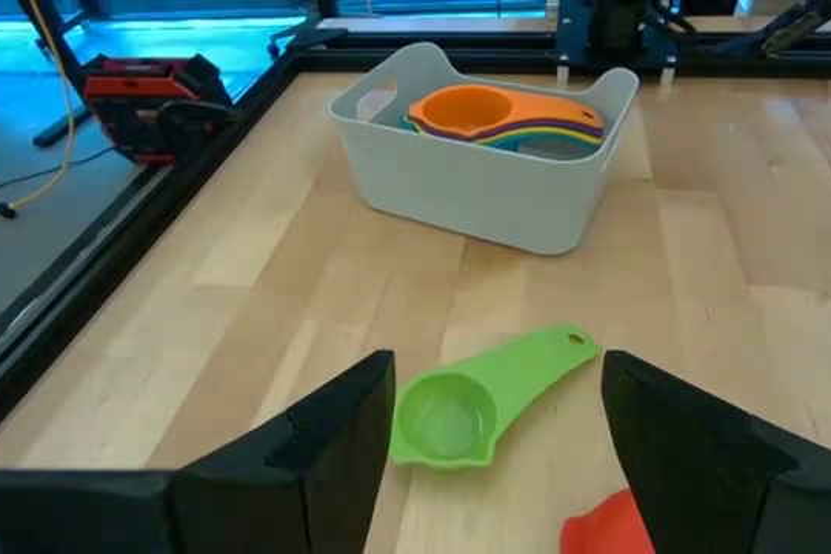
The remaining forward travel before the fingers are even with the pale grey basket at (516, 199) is 219 mm.
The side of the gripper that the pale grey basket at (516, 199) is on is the right.
